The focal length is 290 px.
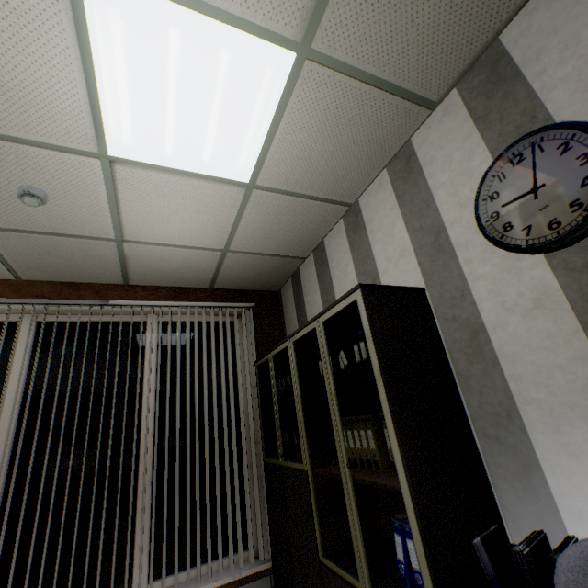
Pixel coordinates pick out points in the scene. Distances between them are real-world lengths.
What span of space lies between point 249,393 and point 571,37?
3.68m

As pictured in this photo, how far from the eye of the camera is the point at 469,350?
67.0 inches

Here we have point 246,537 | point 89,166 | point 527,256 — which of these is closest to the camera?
point 527,256

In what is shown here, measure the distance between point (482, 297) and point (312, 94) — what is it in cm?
154

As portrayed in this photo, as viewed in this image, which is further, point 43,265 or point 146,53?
point 43,265

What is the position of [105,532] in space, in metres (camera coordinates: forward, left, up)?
(2.80, 1.80, -2.27)

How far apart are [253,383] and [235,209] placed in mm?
2171

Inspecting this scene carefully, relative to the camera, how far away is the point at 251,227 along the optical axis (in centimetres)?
287

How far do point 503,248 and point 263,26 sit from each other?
63.4 inches

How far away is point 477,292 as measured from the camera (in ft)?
5.48

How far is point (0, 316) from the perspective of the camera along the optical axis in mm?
3104

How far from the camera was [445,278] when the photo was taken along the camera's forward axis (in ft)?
6.10

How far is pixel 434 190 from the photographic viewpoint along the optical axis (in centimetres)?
196

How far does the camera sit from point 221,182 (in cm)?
229

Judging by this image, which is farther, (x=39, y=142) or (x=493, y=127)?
(x=39, y=142)

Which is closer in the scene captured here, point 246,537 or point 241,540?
point 241,540

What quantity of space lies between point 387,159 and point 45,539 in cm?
441

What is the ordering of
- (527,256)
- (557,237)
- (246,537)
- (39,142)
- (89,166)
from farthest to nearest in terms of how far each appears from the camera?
(246,537), (89,166), (39,142), (527,256), (557,237)

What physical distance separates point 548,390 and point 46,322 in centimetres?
438

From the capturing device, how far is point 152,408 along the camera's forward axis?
3.29 metres

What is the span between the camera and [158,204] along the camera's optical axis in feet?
7.91

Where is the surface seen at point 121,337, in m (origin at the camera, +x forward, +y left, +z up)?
(3.52, 2.06, -0.52)

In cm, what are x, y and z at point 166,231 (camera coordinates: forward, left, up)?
(275, 119, 58)
